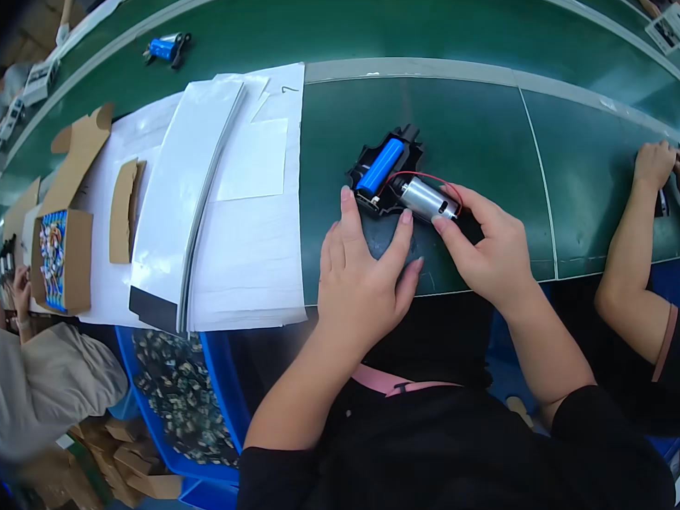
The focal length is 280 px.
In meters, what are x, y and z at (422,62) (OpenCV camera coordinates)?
(0.108, -0.286, 0.333)

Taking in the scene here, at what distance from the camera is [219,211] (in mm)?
340

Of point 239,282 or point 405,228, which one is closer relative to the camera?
point 405,228

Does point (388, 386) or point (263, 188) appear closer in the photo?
point (263, 188)

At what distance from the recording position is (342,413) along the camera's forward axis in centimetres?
37.7

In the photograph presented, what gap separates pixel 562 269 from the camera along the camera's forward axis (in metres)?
0.30

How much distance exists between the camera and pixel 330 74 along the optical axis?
339 mm

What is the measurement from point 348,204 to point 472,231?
0.13 m

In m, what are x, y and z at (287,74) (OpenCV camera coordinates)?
(-0.084, -0.256, 0.343)

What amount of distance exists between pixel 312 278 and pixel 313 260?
0.84 inches

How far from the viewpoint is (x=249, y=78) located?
0.34 m

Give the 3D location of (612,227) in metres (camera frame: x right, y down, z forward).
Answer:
(0.426, -0.051, 0.292)

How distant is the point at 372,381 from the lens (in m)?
0.38

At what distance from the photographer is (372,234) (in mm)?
328

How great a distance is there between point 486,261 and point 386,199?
123 millimetres

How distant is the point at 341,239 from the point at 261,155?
0.16 metres

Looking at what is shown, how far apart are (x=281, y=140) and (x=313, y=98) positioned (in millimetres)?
75

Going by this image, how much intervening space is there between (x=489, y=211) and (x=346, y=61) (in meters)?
0.29

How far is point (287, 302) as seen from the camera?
0.33 metres

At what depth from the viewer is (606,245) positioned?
11.51 inches
